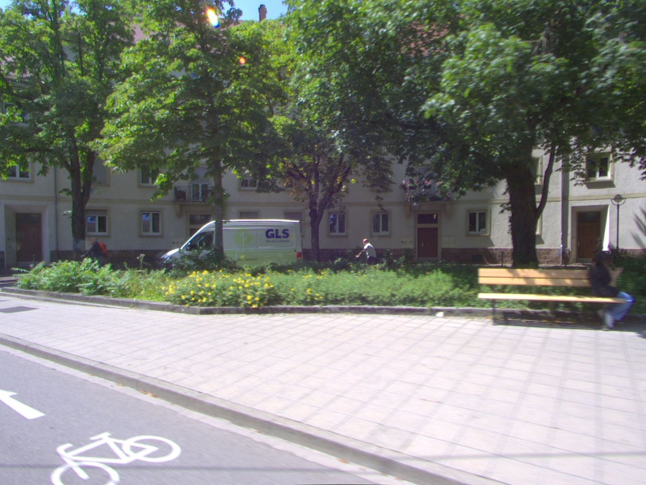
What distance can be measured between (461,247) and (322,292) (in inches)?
791

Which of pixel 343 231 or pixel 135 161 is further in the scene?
pixel 343 231

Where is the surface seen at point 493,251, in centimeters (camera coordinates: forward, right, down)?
(2502, 1103, 56)

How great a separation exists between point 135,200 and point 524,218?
2297 cm

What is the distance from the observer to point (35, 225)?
80.4ft

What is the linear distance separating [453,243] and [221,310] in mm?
21039

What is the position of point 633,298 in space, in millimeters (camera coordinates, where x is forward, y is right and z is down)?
(6149, 5004, 865)

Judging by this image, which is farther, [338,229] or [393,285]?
[338,229]

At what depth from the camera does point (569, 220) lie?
23.3 metres

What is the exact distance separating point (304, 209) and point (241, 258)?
11893mm

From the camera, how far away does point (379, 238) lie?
27.0 metres

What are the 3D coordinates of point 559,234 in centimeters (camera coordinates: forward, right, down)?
(2356, 1446, -49)

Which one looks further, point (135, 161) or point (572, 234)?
point (572, 234)

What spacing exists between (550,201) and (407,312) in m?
21.1

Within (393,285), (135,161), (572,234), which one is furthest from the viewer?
(572,234)

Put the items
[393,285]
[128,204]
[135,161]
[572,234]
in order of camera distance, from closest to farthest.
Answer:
[393,285] < [135,161] < [572,234] < [128,204]

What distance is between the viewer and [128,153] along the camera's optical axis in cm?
1031

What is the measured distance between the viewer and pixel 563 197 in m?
23.5

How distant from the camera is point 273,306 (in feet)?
25.7

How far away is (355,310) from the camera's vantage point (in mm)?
7402

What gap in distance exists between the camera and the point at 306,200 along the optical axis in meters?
23.8

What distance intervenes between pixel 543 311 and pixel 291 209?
21944mm

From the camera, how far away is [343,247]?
27.3 m
